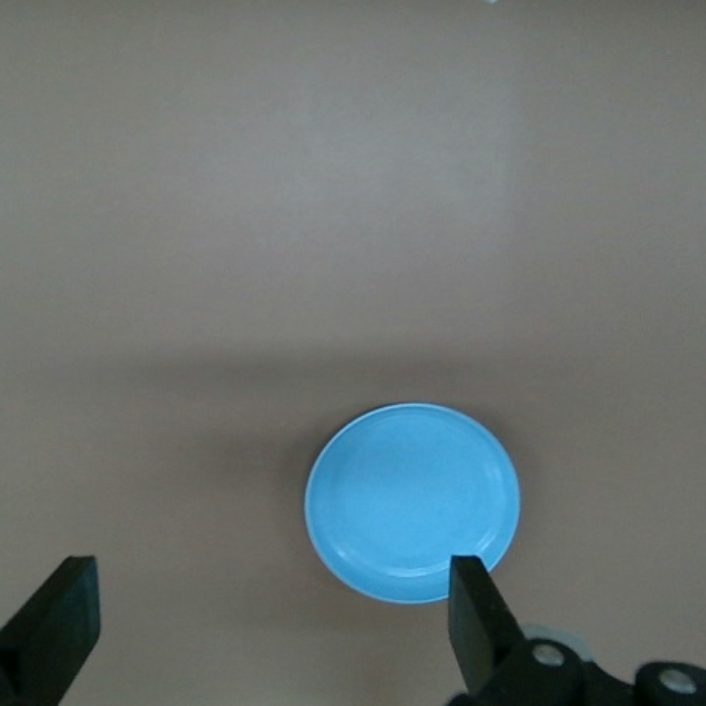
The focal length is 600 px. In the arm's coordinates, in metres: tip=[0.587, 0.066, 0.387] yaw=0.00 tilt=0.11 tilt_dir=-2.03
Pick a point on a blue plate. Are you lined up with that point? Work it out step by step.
Blue plate: at (415, 501)
Where the gripper would land: (321, 334)
Offset right in the image ≈ 0.086 m
Offset up in the image ≈ -0.162 m
Image right, in the arm's axes = (cos(yaw), sin(yaw)) = (cos(0.00), sin(0.00)) = (1.000, 0.000)
Image up, in the arm's axes = (-sin(yaw), cos(yaw)) = (0.000, 1.000)
Move = offset right × image right + offset up × image up = 0.086 × (1.000, 0.000) + (-0.162) × (0.000, 1.000) = (0.086, -0.162) m
New position = tip + move = (0.587, 0.066) + (0.086, -0.162) = (0.673, -0.096) m
Length of the move = √(0.086² + (-0.162)²) = 0.183 m
Lined up (within 0.02 m)? 0.183 ≥ 0.02, so no
